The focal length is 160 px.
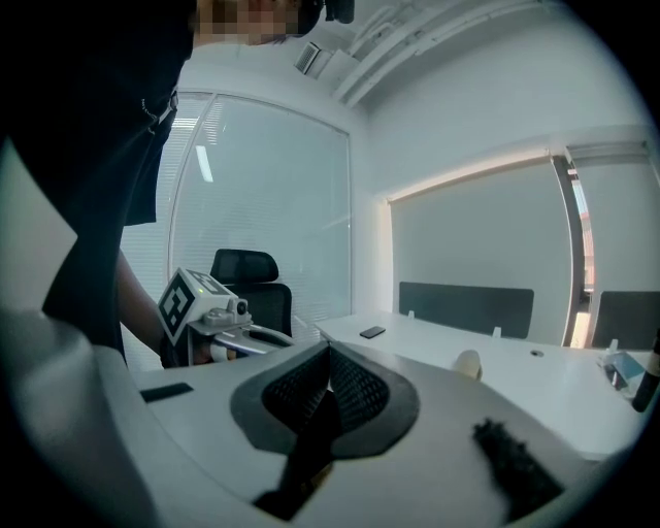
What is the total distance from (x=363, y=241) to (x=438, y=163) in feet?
2.585

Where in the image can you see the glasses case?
(469, 364)

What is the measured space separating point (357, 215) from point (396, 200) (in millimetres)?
407

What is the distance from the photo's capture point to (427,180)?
961mm

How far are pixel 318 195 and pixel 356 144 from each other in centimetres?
71.6

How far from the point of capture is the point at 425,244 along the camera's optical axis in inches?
41.25

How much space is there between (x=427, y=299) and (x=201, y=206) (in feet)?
4.653

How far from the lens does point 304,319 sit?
97.3cm

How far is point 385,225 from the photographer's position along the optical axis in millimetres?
1330

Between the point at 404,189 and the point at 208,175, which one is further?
the point at 404,189

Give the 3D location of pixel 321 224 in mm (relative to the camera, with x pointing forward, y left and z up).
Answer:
(1050, 68, 262)

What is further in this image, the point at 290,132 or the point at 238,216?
the point at 290,132

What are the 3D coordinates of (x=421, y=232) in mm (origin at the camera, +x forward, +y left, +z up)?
(1075, -684, 226)

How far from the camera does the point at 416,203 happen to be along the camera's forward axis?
1.104 meters

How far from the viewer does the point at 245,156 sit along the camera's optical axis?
78.3 cm

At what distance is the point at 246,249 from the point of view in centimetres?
80.6

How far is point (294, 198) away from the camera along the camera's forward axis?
0.953 meters

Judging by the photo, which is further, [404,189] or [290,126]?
[404,189]
